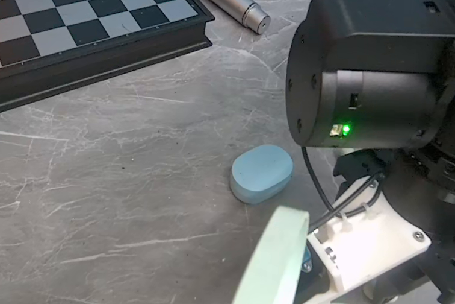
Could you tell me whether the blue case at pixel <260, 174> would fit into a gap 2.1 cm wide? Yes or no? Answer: No
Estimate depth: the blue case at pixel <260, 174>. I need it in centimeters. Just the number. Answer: 35.4
